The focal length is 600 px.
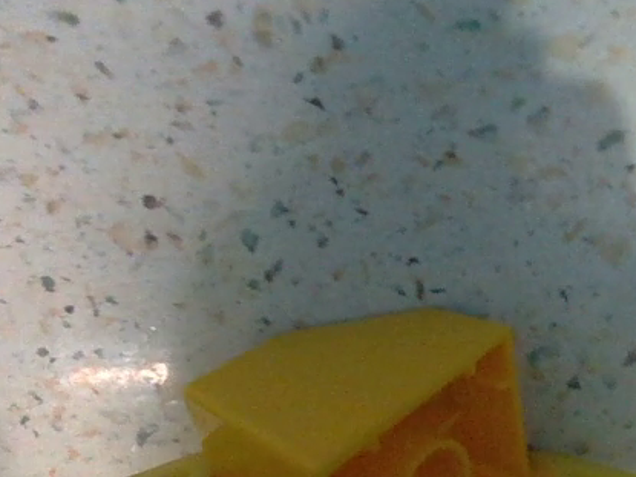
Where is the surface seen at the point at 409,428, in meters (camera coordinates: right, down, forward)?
(0.012, 0.025, 0.076)

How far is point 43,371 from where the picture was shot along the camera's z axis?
95 mm

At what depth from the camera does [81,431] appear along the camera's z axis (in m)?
0.097

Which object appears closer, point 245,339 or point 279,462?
point 279,462

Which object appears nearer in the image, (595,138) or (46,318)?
(595,138)

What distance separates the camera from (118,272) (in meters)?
0.087

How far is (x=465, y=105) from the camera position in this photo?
73 mm

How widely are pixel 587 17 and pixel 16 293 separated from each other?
0.086 meters

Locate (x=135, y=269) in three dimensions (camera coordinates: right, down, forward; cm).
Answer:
(-2.6, 0.4, 8.7)

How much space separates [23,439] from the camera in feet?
0.327

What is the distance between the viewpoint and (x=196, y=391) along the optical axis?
82 millimetres

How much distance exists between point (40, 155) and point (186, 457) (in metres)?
0.046

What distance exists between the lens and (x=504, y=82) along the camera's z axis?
7.1 centimetres

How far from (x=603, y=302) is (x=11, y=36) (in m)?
0.084

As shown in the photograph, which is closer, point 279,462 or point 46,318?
point 279,462

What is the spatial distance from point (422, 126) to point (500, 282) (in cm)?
2.3

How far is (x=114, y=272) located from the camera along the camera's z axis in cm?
8.8

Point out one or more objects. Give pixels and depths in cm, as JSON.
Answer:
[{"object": "yellow brick", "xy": [339, 408], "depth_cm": 6.9}]
